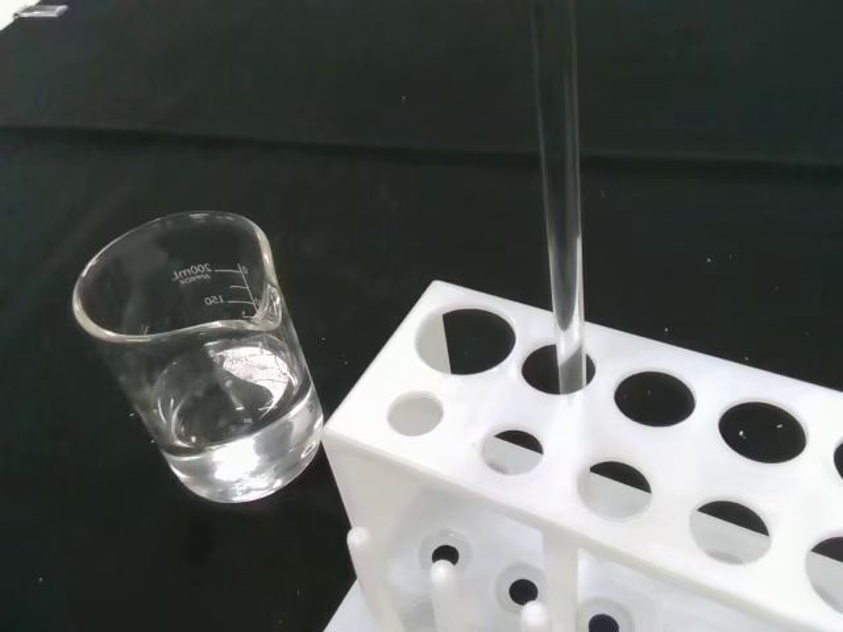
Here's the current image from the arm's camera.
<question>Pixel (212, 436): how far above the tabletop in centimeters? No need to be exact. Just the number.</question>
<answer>4</answer>
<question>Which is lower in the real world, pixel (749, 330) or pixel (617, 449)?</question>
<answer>pixel (749, 330)</answer>
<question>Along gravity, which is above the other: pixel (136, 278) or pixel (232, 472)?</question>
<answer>pixel (136, 278)</answer>
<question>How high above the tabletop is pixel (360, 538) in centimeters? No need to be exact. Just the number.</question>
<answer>7</answer>
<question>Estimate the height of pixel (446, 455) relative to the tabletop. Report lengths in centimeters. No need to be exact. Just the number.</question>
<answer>9</answer>
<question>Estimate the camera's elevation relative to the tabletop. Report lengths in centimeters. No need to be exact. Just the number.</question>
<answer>27</answer>
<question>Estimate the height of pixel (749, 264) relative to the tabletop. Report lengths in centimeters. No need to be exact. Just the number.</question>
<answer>0</answer>
